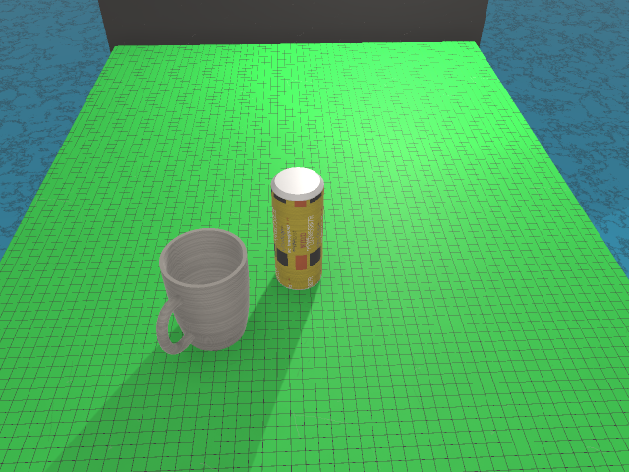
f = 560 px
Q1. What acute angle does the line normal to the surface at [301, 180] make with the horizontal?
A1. 90 degrees

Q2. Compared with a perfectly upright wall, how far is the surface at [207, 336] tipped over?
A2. 7 degrees

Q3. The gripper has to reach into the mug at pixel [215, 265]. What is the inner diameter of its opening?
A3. 7 centimetres

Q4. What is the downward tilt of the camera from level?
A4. 41 degrees

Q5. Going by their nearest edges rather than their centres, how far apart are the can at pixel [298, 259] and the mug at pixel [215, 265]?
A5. 5 centimetres

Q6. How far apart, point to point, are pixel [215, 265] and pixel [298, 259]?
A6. 9 centimetres

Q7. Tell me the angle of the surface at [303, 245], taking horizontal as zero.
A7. 90 degrees

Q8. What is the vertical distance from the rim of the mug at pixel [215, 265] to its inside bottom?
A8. 10 centimetres

